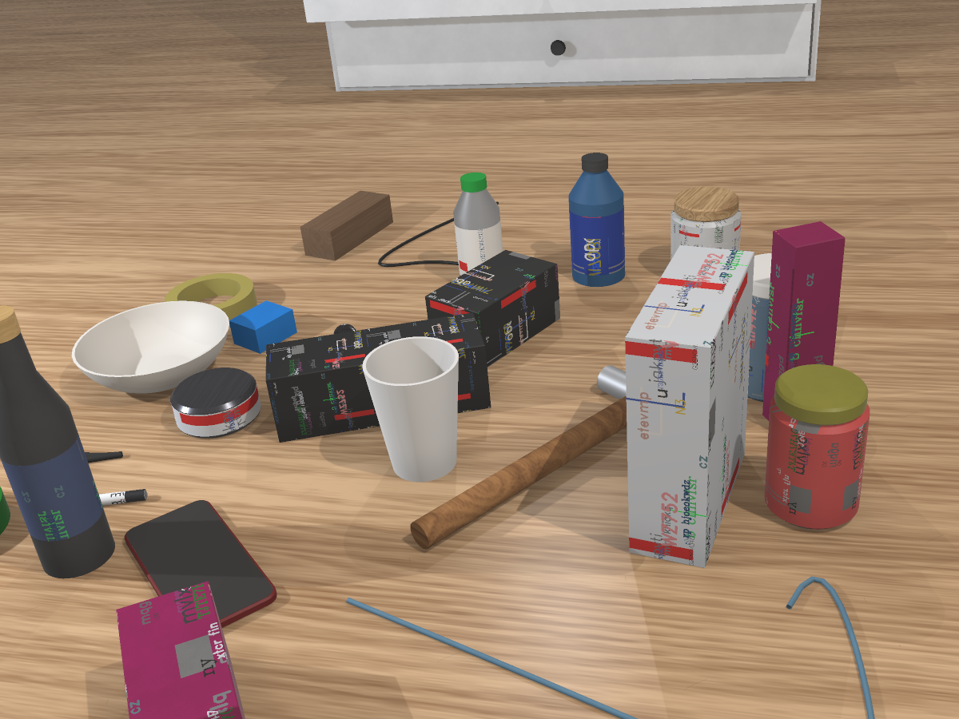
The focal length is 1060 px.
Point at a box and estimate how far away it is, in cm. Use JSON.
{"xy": [802, 300], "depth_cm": 89.0}
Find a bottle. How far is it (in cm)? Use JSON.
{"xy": [597, 224], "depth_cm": 120.7}
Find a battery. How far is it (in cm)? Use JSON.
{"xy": [123, 497], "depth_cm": 95.0}
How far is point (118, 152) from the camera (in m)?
1.860
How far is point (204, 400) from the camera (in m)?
1.032
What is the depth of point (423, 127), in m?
1.831
